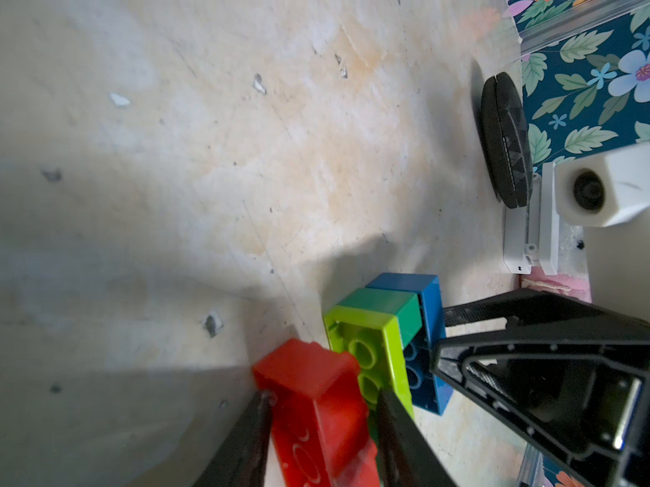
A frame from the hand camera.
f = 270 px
To keep the blue brick at (430, 391) in the shot while discarding one half, left or right, which half goes? -> Left.
Suppose a camera move to centre the blue brick at (430, 391) is too large. Which side of centre will the blue brick at (430, 391) end up on, right or left? -> Left.
